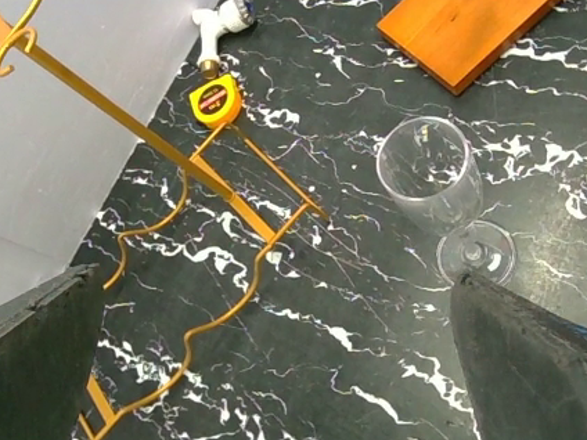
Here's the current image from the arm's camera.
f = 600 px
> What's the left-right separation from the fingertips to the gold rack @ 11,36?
left 156 millimetres
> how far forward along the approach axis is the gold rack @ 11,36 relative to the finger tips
around 216 millimetres
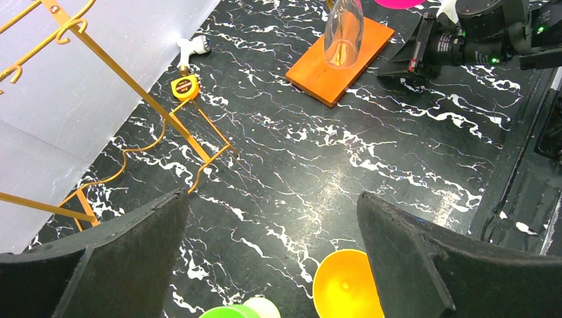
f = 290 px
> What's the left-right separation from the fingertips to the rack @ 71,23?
left 197 millimetres
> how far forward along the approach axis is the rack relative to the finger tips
around 198 millimetres
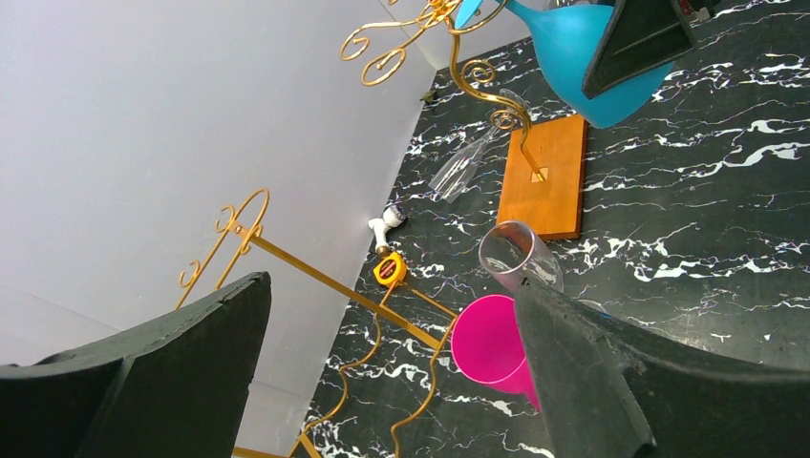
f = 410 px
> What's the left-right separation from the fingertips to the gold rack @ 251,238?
left 145 millimetres
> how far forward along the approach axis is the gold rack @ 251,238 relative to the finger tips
around 181 millimetres
